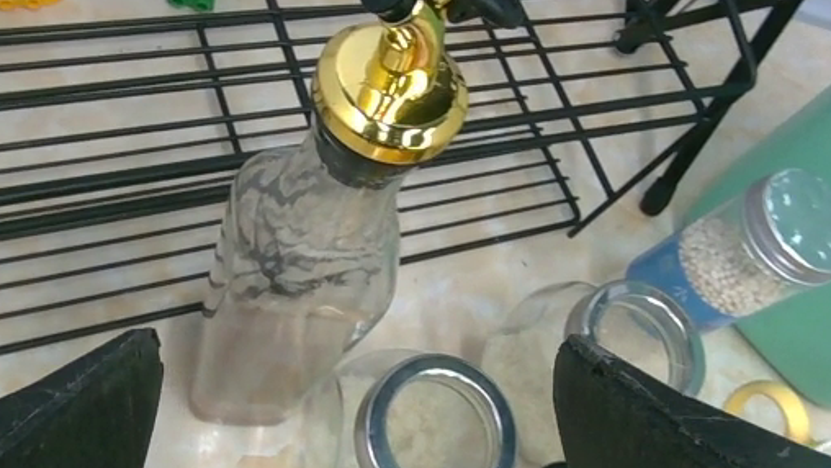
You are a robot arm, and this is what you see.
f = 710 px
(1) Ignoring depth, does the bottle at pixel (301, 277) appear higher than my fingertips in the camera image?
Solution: Yes.
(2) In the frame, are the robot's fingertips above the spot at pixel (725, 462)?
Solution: Yes.
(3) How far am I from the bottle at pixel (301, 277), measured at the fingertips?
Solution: 5.9 cm.
